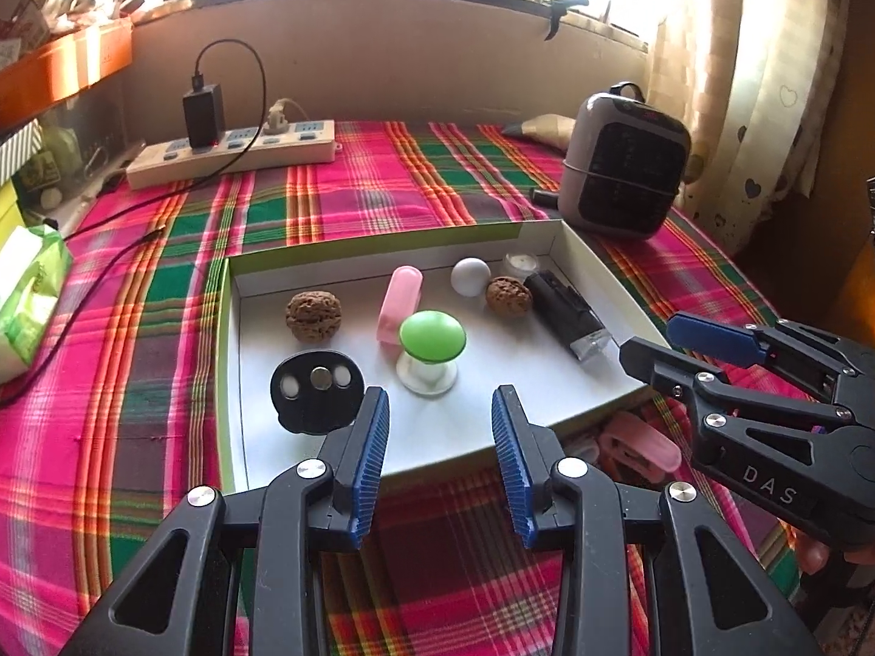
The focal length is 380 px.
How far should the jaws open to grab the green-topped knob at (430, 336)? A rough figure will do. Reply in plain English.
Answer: Just about 3cm.
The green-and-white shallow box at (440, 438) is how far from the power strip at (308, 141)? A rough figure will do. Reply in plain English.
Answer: It comes to 33cm.
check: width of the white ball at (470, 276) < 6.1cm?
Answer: Yes.
